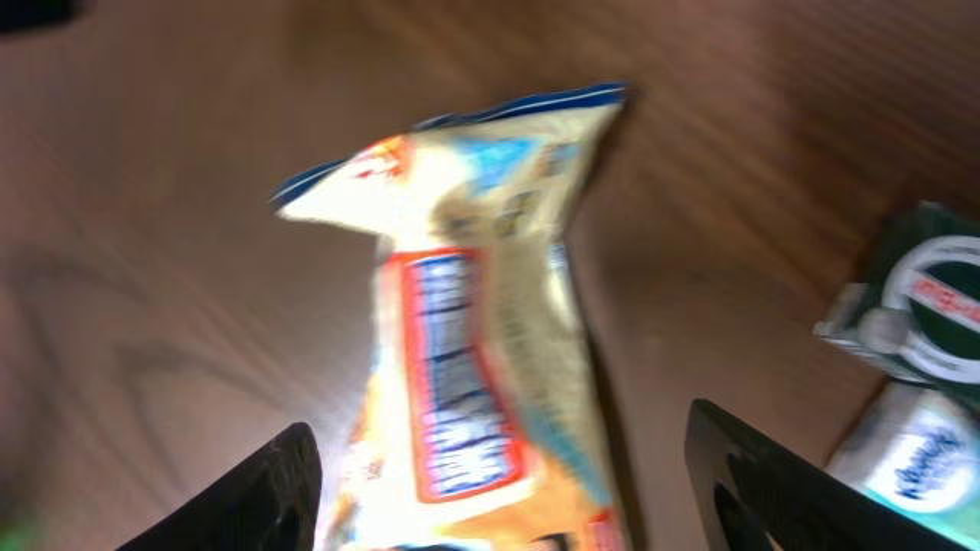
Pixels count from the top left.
how far forward along the gripper's pointing direction is the snack bag located at [454, 452] relative to the finger tips
(in metres) Round it. Just the number. 0.05
how far sideways is the snack bag located at [454, 452] from the tool tip
(in metres) Round it. left 0.01
